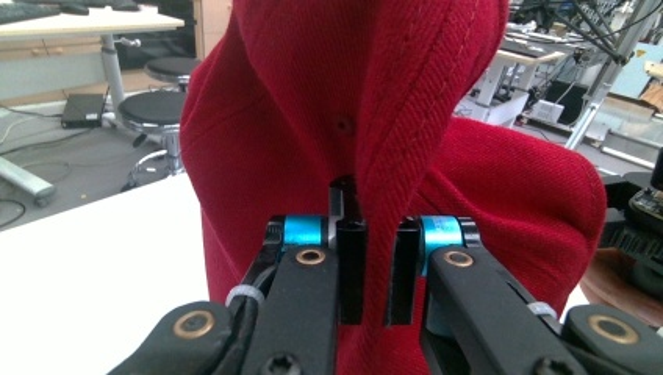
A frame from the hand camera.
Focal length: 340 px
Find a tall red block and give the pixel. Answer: Not in the image
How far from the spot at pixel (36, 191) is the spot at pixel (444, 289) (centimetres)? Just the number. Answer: 166.9
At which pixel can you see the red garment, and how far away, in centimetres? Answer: (376, 132), 8.0 centimeters
